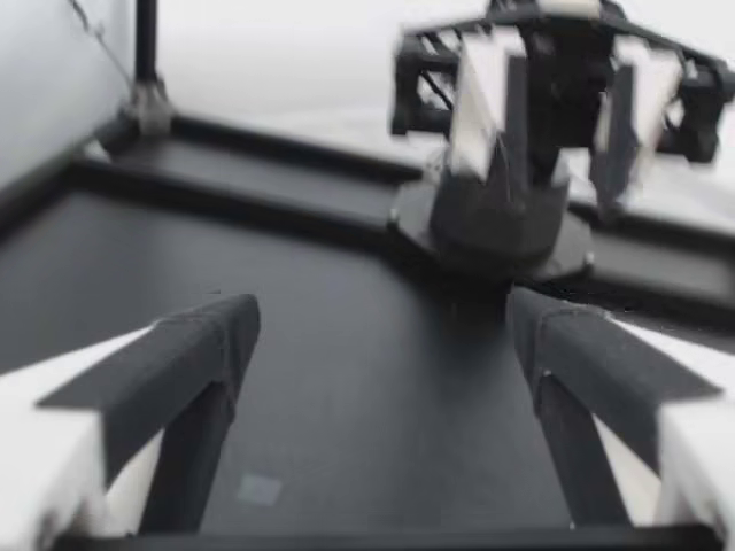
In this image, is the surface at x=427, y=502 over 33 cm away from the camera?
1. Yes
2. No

1

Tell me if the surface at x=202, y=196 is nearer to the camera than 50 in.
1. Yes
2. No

1

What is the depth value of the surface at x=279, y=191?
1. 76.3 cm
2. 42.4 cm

1

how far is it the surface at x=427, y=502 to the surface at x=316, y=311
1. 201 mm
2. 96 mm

1

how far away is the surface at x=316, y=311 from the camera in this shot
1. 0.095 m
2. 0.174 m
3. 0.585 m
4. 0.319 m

3

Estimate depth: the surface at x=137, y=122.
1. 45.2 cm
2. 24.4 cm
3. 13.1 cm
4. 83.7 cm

4

